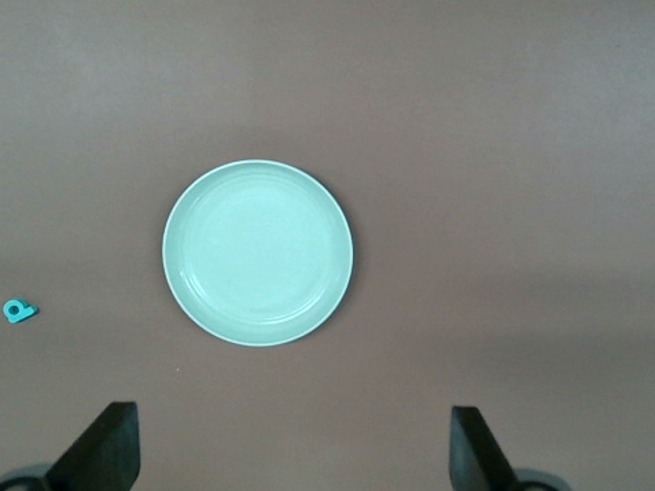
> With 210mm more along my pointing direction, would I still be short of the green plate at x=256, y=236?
yes
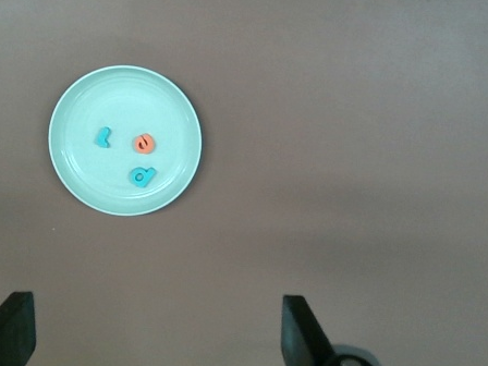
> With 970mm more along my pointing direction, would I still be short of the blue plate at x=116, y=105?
no
